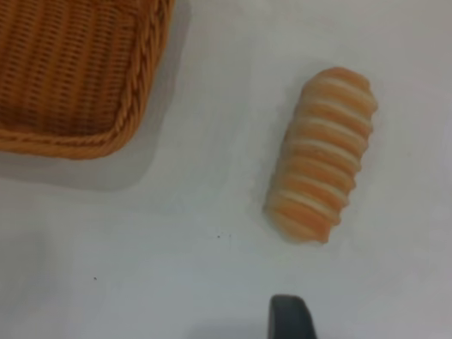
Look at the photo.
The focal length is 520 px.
<question>What does the bread near (321, 157) measure across (centimeters)?</question>
<answer>~6.2 cm</answer>
<question>Tell me the actual length of the bread near (321, 157). Measure in centimeters.</question>
<answer>~14.6 cm</answer>
